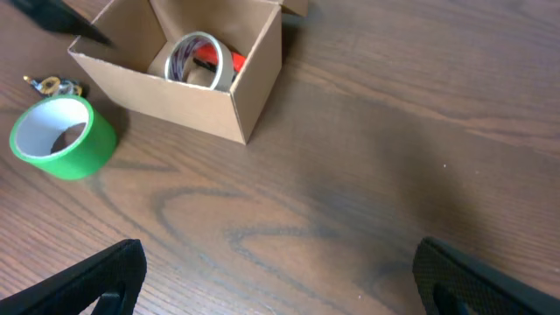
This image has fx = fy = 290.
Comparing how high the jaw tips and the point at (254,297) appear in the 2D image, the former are higher.
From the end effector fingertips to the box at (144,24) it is 39.7 cm.
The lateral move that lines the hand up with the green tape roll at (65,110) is 26.0 cm left.
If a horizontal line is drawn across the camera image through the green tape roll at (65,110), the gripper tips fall below it.
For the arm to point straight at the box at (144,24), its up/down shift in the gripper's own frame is 7.5 cm up.
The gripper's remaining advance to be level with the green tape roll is 26.1 cm.
